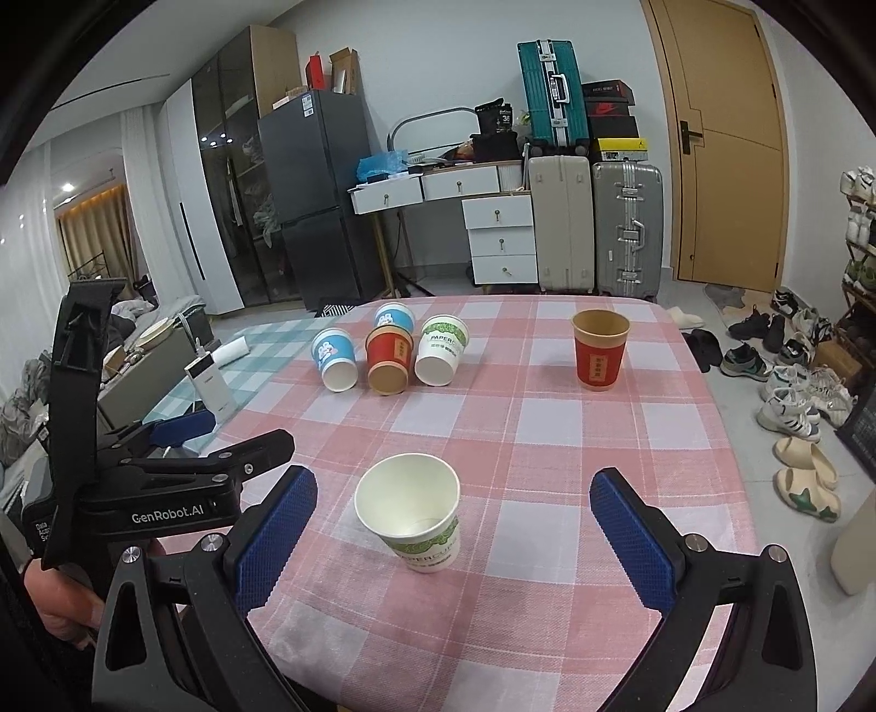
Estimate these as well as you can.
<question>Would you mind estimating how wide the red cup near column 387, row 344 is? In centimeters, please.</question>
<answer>about 6.2 cm</answer>
